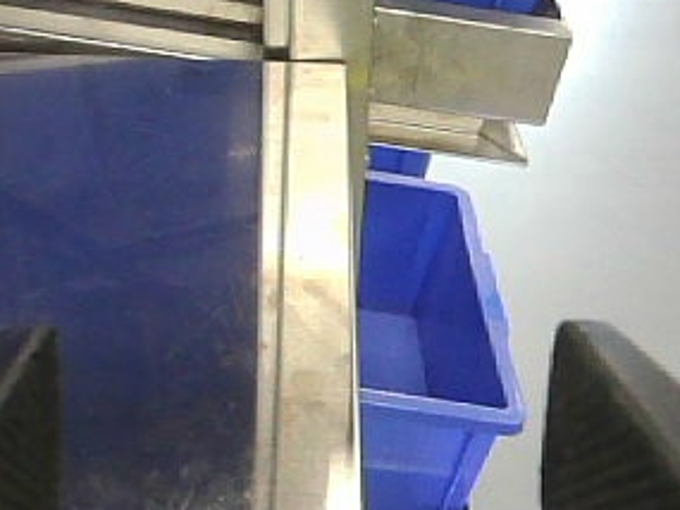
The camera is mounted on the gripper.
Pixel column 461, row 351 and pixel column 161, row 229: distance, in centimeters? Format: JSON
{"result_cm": 76}

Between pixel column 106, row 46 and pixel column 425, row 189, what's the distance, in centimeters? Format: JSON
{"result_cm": 69}

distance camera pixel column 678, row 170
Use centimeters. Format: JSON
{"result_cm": 213}

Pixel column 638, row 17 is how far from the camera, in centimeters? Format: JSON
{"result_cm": 260}

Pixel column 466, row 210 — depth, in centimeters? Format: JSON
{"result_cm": 134}

